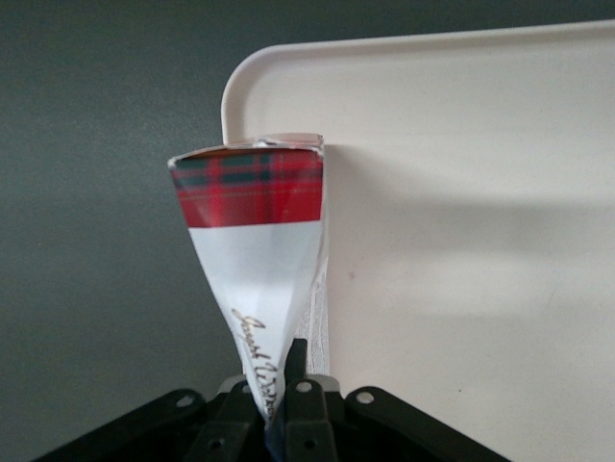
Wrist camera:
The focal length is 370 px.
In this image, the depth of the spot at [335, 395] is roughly 0.120 metres.
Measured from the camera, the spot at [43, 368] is 0.254 metres away.
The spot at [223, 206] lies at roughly 0.106 metres from the camera.
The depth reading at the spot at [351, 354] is 0.231 metres.
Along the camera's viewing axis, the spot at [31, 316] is 0.248 metres out.
